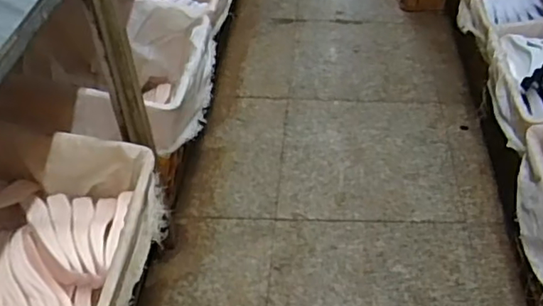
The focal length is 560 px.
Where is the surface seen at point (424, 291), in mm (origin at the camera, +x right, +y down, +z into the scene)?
(445, 403, 1607)

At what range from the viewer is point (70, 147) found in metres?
1.344

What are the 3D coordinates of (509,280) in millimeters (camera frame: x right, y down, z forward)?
(701, 377, 1600)

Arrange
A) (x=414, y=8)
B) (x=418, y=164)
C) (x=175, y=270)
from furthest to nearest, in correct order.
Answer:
(x=414, y=8) → (x=418, y=164) → (x=175, y=270)

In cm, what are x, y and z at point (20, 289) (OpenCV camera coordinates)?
(-48.0, 26.3, 117.9)

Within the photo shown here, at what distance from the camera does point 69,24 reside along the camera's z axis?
5.767ft

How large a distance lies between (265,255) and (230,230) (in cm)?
14.2

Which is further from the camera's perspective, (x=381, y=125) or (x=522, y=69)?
(x=381, y=125)

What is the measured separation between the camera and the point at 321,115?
87.20 inches

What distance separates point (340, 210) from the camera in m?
1.842

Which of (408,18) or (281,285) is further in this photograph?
(408,18)

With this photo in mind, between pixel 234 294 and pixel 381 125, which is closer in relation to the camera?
pixel 234 294

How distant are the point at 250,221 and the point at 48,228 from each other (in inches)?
26.52

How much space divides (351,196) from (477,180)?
460 mm

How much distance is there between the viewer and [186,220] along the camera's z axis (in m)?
1.808

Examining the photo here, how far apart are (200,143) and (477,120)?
3.379 ft

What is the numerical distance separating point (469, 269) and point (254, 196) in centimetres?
72.7

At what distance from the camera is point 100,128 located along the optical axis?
146.4cm

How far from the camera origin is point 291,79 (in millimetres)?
2378

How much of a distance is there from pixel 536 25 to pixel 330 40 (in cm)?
105.0

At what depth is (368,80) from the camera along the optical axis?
2336mm

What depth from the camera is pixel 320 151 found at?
82.02 inches

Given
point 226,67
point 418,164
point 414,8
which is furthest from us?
point 414,8
